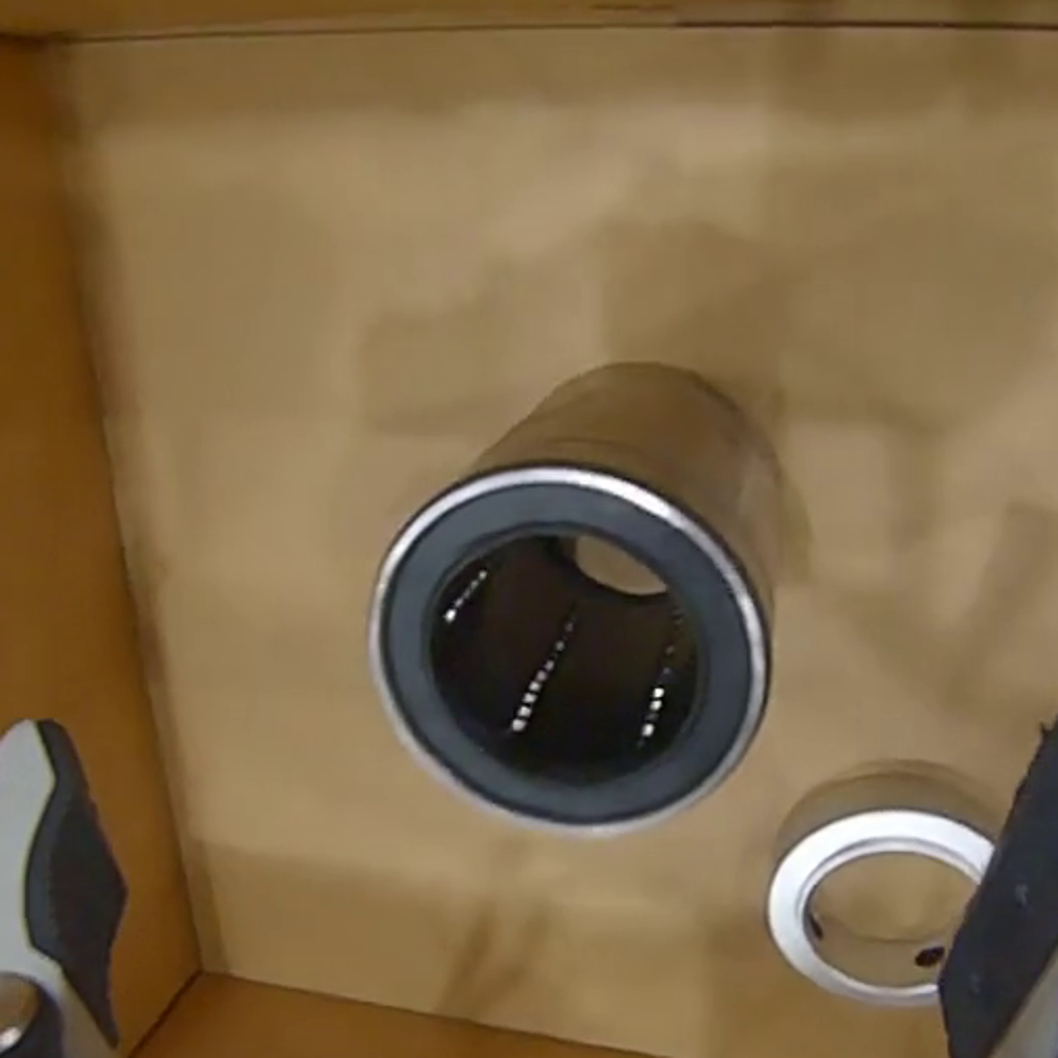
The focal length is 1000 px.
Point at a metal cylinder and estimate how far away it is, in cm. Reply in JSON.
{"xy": [572, 614], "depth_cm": 17.2}
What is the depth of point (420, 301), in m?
0.18
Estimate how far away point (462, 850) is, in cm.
23.3
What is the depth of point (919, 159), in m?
0.15
